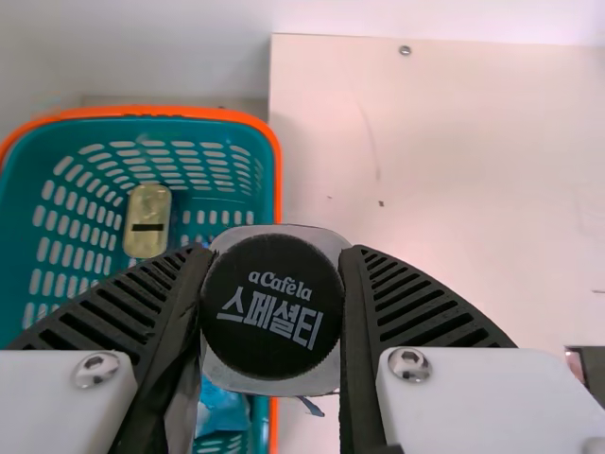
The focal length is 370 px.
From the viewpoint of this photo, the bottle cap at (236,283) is 97 millimetres away.
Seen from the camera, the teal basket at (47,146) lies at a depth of 375 millimetres.
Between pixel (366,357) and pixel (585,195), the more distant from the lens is pixel (585,195).
